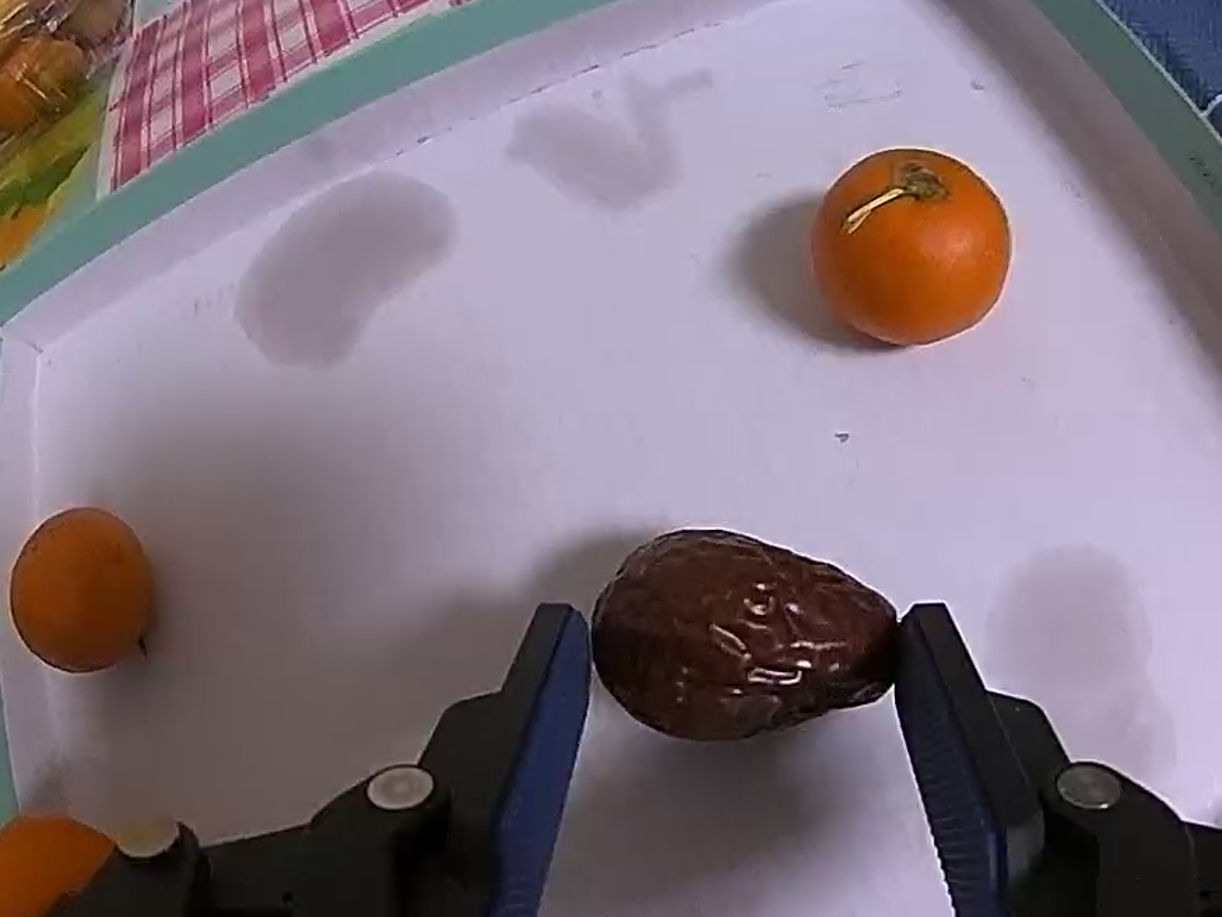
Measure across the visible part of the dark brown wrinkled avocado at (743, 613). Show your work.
True size ≈ 2.9 cm
Edges: (743, 536), (743, 737)
Apparent size = 737 − 536 = 201 px
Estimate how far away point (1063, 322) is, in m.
0.160
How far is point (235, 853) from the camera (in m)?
0.067
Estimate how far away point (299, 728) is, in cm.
14.4
